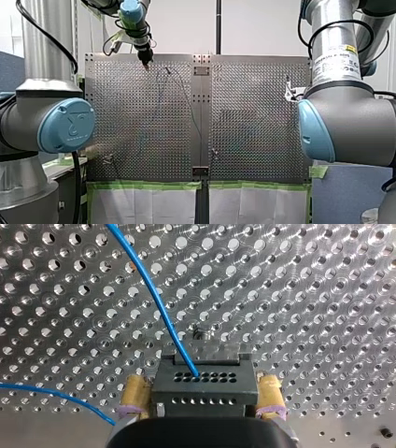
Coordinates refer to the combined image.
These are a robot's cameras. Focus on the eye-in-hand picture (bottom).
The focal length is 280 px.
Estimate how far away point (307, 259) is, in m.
0.220
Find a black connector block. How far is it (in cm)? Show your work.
Location: (203, 387)
Edges: (152, 385), (256, 385)
Apparent span = 256 - 152 = 104 px
Actual span ~ 4.2 cm
Depth = focal length * actual span / apparent span = 280 * 4.2 / 104 = 11.3 cm
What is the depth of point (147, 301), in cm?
23.7
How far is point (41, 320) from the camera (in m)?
0.244
